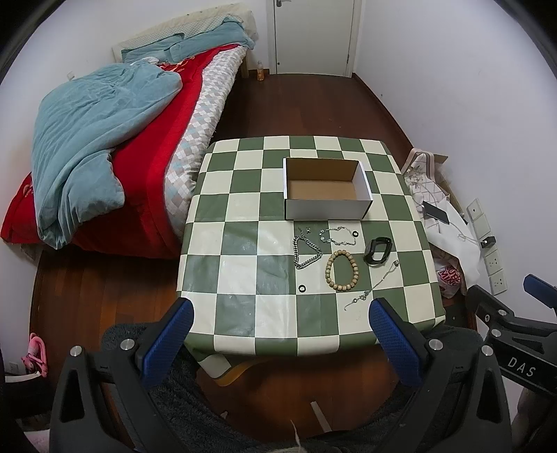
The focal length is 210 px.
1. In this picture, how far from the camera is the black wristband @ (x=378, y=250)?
41.3 cm
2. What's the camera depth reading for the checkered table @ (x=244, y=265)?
40.4 cm
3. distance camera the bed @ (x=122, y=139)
50.7 cm
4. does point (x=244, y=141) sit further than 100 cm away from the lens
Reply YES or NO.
NO
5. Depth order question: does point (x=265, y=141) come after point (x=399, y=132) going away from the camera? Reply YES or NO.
NO
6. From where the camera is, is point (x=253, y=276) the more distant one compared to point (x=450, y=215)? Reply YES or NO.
NO
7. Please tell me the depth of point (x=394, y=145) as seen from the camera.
124.3 cm
